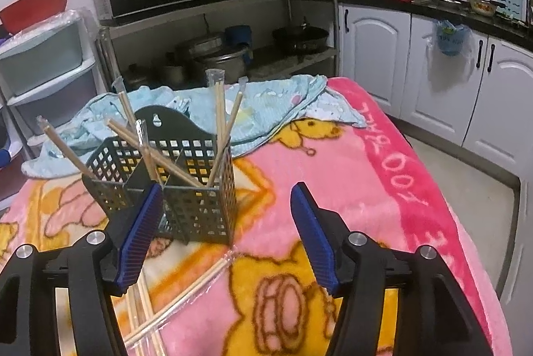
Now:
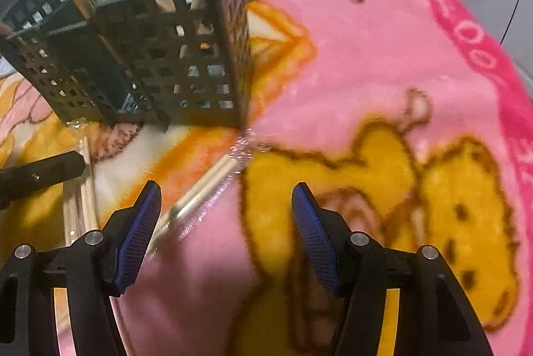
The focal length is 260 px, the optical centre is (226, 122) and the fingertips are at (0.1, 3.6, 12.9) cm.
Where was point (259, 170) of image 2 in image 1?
[239, 266]
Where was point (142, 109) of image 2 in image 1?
[174, 231]
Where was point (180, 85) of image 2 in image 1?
[197, 217]
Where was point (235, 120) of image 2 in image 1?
[227, 240]
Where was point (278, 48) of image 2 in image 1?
[253, 196]
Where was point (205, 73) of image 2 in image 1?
[211, 212]
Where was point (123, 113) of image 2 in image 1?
[161, 232]
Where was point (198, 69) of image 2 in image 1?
[207, 210]
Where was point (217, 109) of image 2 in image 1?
[217, 235]
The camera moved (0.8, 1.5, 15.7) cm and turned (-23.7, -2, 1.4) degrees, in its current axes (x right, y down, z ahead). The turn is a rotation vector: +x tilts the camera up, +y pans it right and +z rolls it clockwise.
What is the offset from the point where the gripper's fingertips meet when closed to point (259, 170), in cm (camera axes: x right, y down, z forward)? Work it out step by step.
Same point in image 1: (239, 266)
Lens distortion: too large to triangulate
Depth by eye ≈ 15.6 cm
Right of the camera = (x - centre x) · depth / focal length = (259 - 226) · 15.6 / 260 = 2.0 cm
Down from the camera = (y - centre y) · depth / focal length = (170 - 122) · 15.6 / 260 = 2.9 cm
Offset = (right, down, depth) - fingertips = (2.0, 2.9, 15.6) - (0.1, 3.6, 12.9) = (1.9, -0.7, 2.7) cm
Would closing now pinch that exact spot? no
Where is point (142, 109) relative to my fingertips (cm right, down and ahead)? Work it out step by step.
Same point in image 1: (174, 231)
Lens distortion: small
Without the rotation = (174, 231) rotated by (23.7, 2, -1.4) degrees = (188, 118)
Disparity in x = 188 - 142 = 46 px
Pixels from centre = 188 - 226 = -38 px
Depth = (focal length · move right - pixels from centre · move ahead) / disparity = (260 · 0.8 - (-38) · 15.7) / 46 = (208 - (-596.6)) / 46 = 804.6 / 46 = 17.5 cm
Right of the camera ≈ -5.8 cm
Down from the camera ≈ -1.0 cm
Offset = (right, down, depth) - fingertips = (-5.8, -1.0, 17.5) - (0.1, 3.6, 12.9) = (-5.9, -4.6, 4.6) cm
Would closing now pinch that exact spot? no
